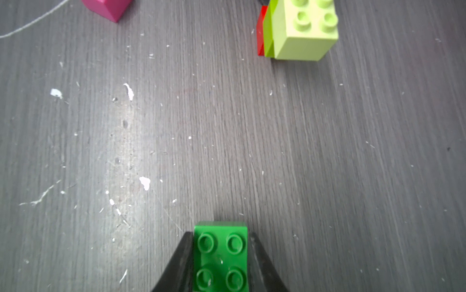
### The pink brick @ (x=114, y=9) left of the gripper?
yes

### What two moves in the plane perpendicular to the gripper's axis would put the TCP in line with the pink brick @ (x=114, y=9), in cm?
10.3 cm left, 12.6 cm up

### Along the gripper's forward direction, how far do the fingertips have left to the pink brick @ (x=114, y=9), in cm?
12.0 cm

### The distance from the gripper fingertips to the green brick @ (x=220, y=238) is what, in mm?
6 mm

